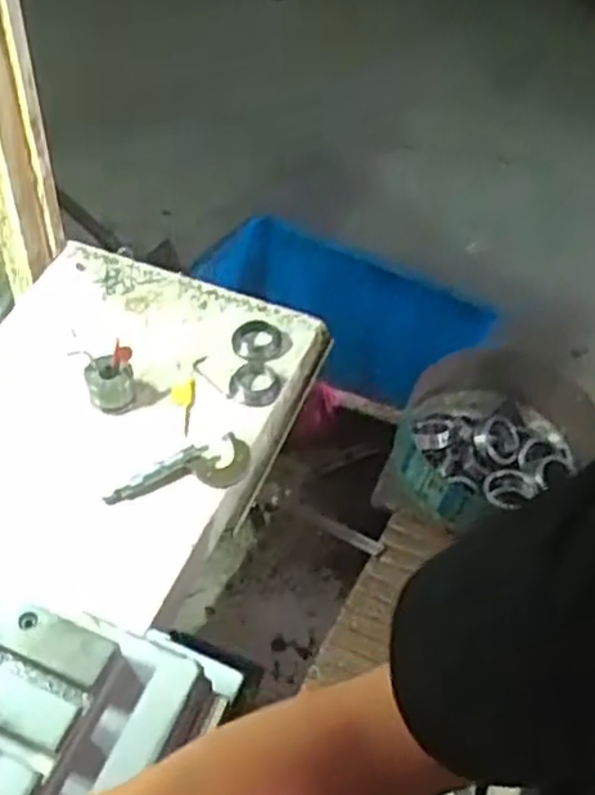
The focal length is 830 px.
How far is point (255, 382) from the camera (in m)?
0.85
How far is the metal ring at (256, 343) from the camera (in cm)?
89.4
